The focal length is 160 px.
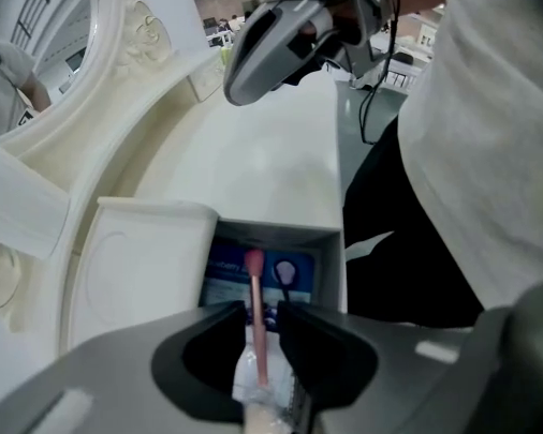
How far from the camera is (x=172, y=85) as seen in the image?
0.704 ft

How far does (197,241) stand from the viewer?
0.095 meters

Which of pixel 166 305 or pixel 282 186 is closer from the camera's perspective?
pixel 166 305

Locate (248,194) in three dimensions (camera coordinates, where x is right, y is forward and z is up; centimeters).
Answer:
(-2.9, 20.2, 2.9)

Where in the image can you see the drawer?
(331, 239)

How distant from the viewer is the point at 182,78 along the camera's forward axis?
0.755ft

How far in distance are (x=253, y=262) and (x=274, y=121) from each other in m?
0.241

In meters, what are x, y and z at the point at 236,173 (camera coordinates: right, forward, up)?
(-0.048, 0.219, 0.062)

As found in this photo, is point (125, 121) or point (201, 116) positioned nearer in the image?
point (125, 121)

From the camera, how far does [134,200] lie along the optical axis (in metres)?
0.109

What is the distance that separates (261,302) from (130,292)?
0.107 m

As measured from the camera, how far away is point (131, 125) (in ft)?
0.551

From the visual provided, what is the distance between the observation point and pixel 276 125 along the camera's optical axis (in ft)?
0.840

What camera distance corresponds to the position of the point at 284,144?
23.5 cm

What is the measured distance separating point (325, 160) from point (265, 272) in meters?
0.171

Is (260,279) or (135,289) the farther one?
(260,279)

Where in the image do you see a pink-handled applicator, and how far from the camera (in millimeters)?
(258, 323), 123 millimeters

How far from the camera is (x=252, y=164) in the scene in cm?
22.3

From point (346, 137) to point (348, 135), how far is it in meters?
0.041
